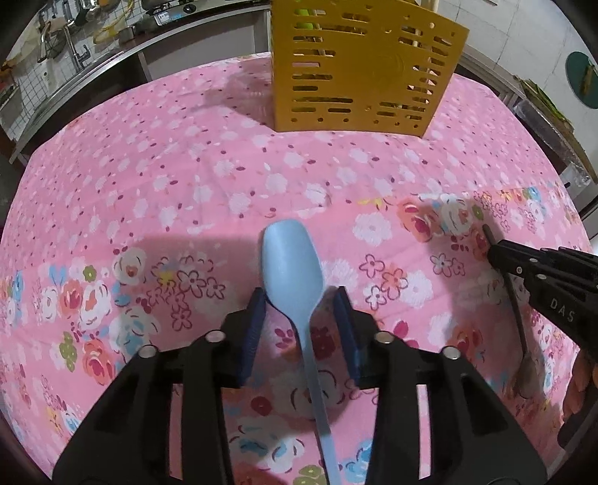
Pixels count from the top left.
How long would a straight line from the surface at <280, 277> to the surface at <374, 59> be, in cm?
16.5 centimetres
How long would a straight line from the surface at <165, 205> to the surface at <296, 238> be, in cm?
9.8 centimetres
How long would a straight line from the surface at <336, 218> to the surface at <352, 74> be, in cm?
11.1 centimetres
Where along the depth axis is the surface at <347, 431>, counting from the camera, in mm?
92 millimetres
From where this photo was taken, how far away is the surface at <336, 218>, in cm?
14.8 centimetres
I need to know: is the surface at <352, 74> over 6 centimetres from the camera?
yes
